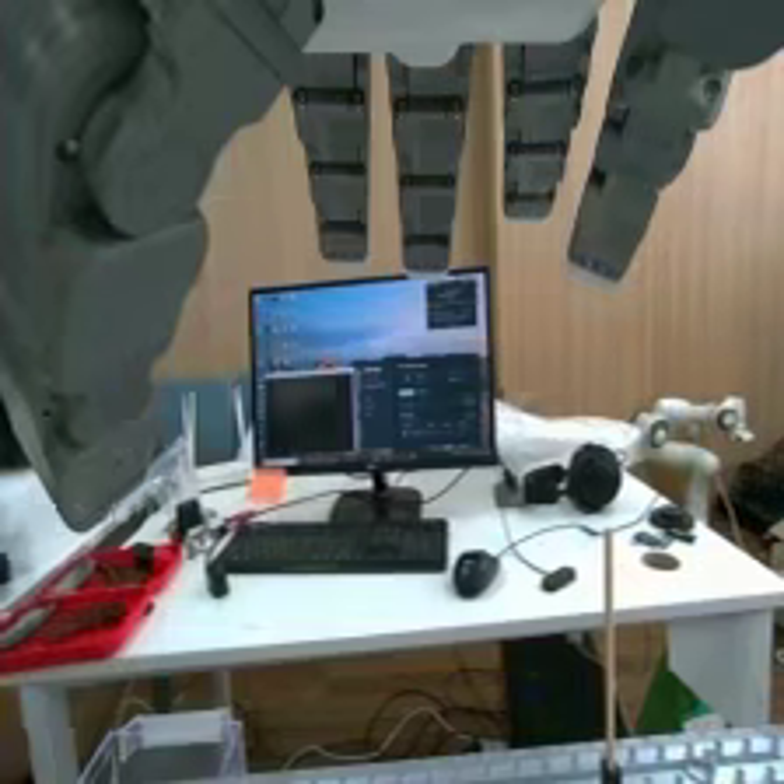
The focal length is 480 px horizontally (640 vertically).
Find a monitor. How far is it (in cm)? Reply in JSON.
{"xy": [376, 376], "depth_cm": 106.1}
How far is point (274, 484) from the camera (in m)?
1.05
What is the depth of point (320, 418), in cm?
107.6
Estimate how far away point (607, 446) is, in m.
1.04
